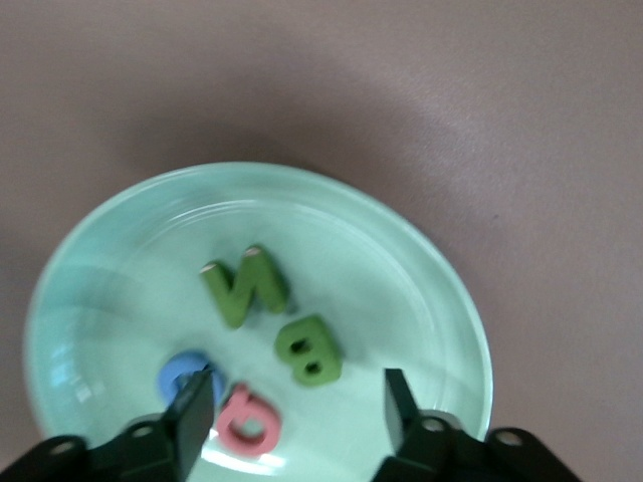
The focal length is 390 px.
With 30 mm more along my pointing direction, would I still be short of the green plate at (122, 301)? Return a boolean.
Answer: false
With respect to the gripper, is the green letter at (257, 275) located on the left or on the right?
Answer: left
How far to the left or right of where the gripper is pointing is the green plate?
Answer: left by 82 mm
How far to go forward till I'm level with the green letter at (257, 275)?
Answer: 8 mm
